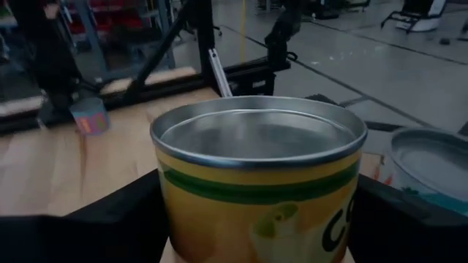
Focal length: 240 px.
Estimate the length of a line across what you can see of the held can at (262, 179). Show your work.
Physical size: about 6.0 cm
Opposite edges: (160, 179), (357, 179)
Size in pixels = 357 - 160 = 197 px
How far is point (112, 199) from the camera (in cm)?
6.7
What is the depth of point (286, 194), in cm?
6.1
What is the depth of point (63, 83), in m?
0.525
